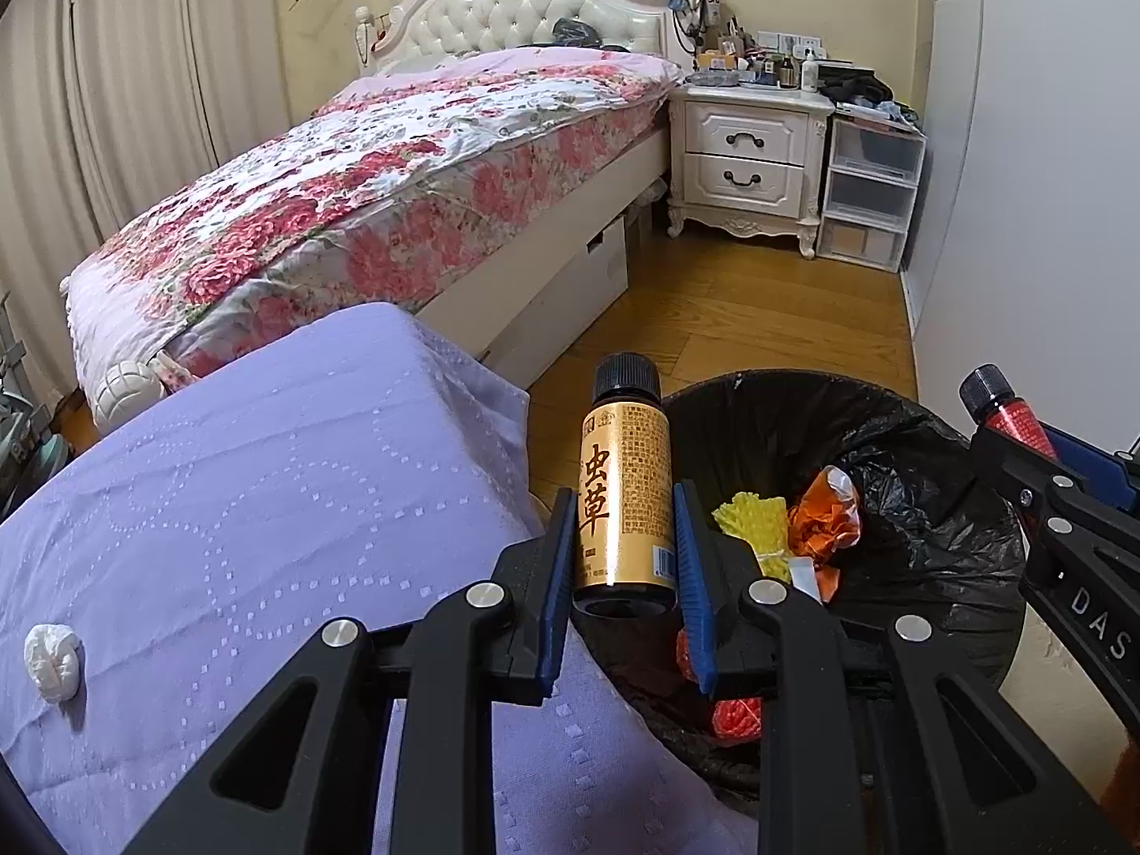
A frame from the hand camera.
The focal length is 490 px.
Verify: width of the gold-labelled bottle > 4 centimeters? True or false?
false
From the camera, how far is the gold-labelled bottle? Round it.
about 11 centimeters
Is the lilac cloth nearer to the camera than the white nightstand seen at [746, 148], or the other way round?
the lilac cloth
